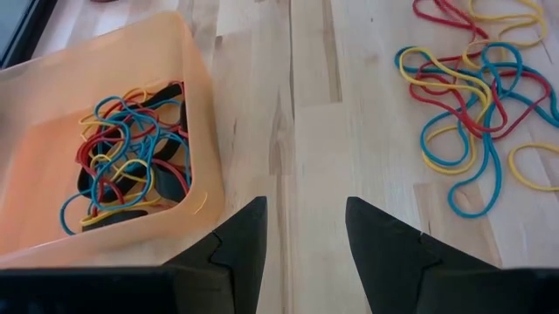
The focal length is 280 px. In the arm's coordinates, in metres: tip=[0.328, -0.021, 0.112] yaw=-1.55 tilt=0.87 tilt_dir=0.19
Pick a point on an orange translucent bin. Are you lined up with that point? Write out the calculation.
Orange translucent bin: at (144, 56)
Where the gripper would land if lowered straight down: (324, 256)
Offset right in the image ≈ -0.157 m
Offset up in the image ≈ 0.182 m
Image right, in the arm's axes = (cos(yaw), sin(yaw)) = (cos(-1.55), sin(-1.55)) = (0.021, -1.000)
Image up, in the arm's axes = (-sin(yaw), cos(yaw)) = (1.000, 0.021)
Move = offset right × image right + offset up × image up = -0.157 × (0.021, -1.000) + 0.182 × (1.000, 0.021) = (0.179, 0.161) m
Target = tip + move = (0.328, -0.021) + (0.179, 0.161) = (0.507, 0.140) m
Distance to move = √(0.179² + 0.161²) = 0.241 m
Lined up (within 0.02 m)? 0.241 ≥ 0.02, so no
